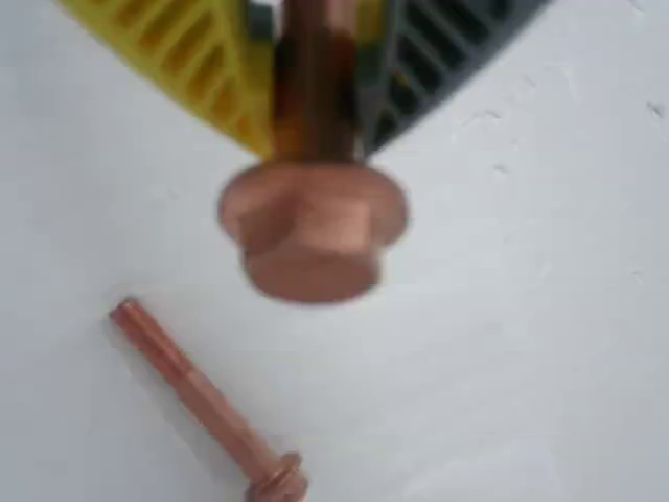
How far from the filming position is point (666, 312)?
233 mm

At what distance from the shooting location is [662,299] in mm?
234

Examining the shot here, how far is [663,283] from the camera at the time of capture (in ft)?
0.771

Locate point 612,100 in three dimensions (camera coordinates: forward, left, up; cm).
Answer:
(25.3, -15.3, 7.6)

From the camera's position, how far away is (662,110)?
245mm

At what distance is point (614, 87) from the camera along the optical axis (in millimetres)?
253

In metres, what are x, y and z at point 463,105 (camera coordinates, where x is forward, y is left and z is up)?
(0.275, -0.081, 0.081)

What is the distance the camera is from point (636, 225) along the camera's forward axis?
24.2cm

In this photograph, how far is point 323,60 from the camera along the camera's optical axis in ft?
0.301

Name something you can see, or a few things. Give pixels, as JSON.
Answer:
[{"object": "copper bolt", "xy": [315, 235]}, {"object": "white sheet", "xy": [544, 346]}]

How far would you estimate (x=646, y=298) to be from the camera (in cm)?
23.6
